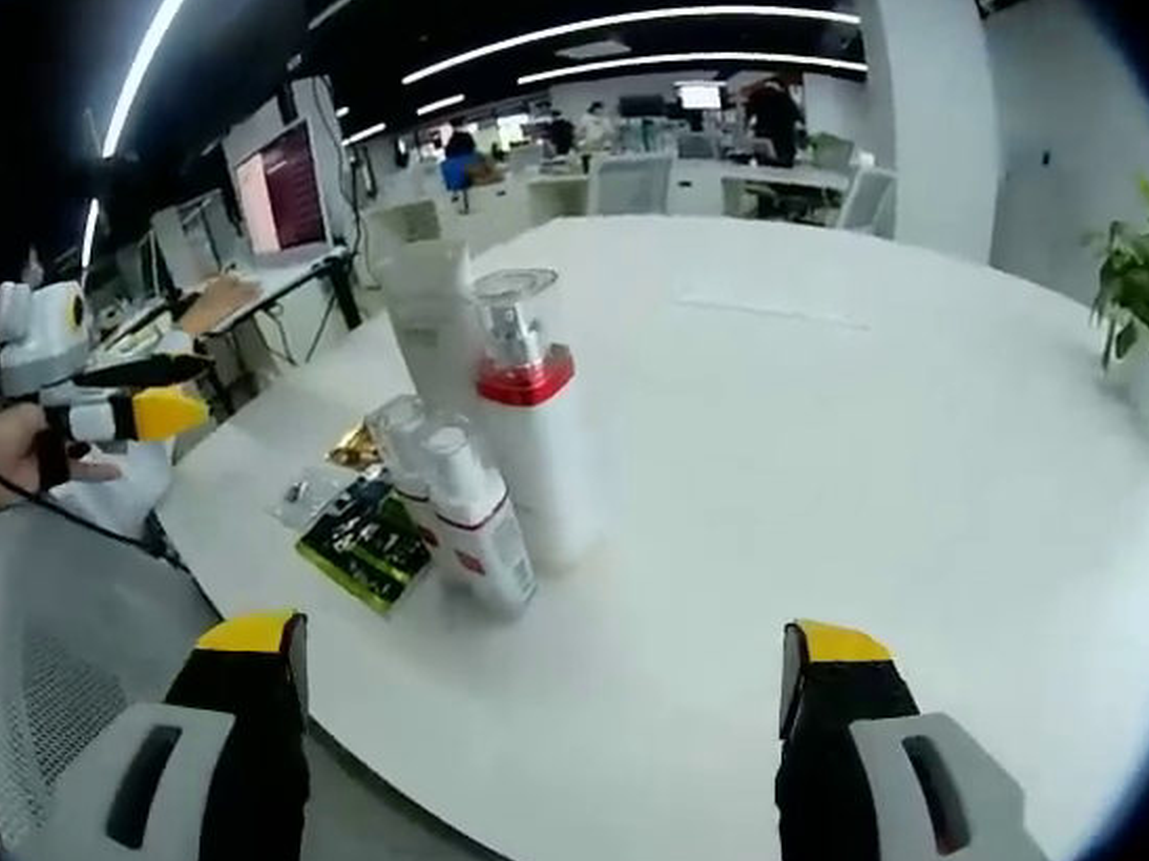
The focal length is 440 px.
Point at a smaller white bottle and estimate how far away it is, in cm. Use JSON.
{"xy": [475, 515], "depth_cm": 18.2}
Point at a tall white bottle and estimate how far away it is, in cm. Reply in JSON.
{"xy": [532, 418], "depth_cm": 18.7}
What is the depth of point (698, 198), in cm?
204.3
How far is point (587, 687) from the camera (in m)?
0.19
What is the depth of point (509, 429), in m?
0.19
